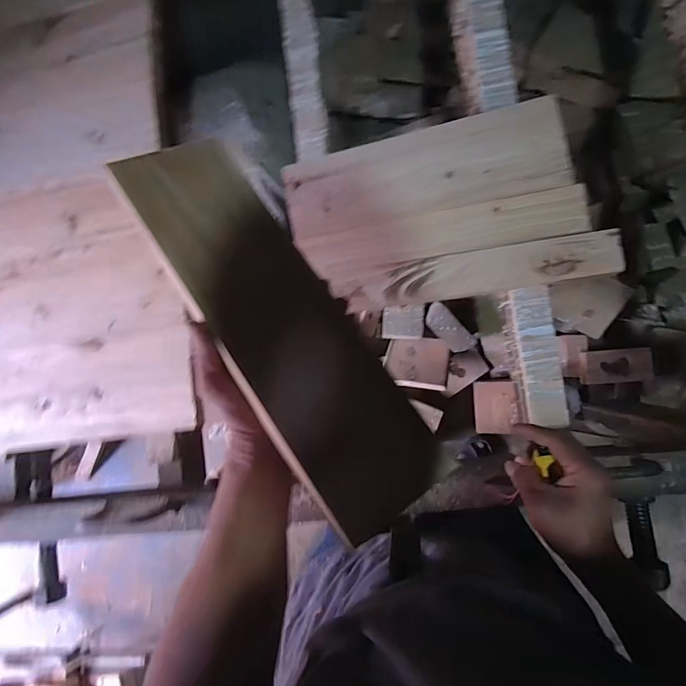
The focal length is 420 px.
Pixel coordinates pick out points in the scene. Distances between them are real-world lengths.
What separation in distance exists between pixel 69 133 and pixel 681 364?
59.70 inches

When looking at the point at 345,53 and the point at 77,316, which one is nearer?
the point at 77,316

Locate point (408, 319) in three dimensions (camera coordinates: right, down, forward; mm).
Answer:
(199, -69, 1253)

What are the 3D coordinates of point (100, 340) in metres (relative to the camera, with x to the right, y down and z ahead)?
(-0.398, -0.003, 0.696)

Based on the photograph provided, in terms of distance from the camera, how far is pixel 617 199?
3.834ft

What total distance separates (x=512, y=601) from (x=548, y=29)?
1233 millimetres

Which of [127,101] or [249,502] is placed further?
[127,101]

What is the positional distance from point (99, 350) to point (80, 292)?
10.8 centimetres

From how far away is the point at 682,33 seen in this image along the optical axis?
68.1cm

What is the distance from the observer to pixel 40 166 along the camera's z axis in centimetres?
74.7

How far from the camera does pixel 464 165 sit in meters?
0.633

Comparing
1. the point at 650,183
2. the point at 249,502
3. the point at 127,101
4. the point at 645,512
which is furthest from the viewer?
the point at 650,183

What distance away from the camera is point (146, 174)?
1.397 feet

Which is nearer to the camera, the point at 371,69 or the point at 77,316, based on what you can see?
the point at 77,316

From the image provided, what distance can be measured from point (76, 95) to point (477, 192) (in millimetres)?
704

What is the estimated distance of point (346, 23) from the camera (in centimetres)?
113.9

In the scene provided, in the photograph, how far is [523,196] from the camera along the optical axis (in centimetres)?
60.4

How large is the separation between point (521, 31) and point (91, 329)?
1350 mm

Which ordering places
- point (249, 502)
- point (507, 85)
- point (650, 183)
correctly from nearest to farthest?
point (249, 502) → point (507, 85) → point (650, 183)

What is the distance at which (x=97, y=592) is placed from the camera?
1.425 meters

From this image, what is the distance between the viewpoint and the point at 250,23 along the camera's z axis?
1231 mm

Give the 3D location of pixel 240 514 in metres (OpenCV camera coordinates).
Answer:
(-0.088, 0.148, 0.360)

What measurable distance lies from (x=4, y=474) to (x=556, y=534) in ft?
2.945
